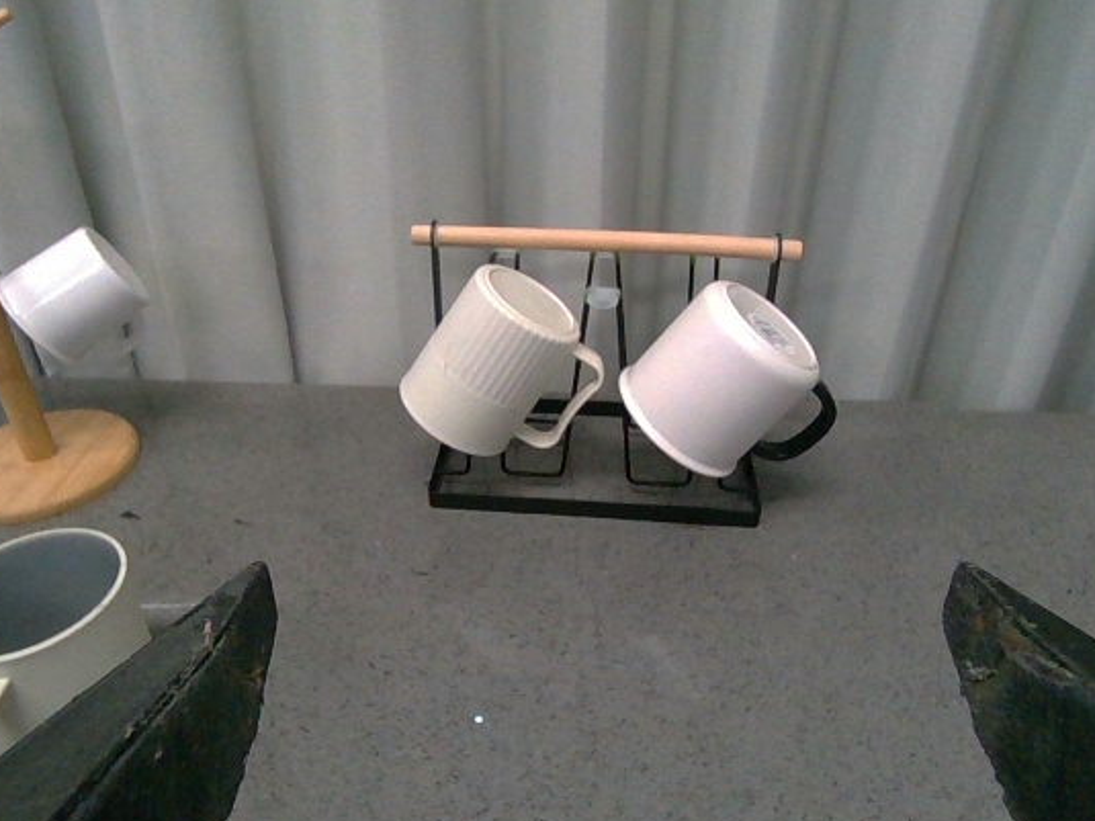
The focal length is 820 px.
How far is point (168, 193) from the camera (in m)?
0.609
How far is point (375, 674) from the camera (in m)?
0.436
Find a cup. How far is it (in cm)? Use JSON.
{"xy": [473, 385], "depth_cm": 48.7}
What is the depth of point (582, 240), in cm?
51.6
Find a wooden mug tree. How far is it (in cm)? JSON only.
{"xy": [37, 467], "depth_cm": 58.5}
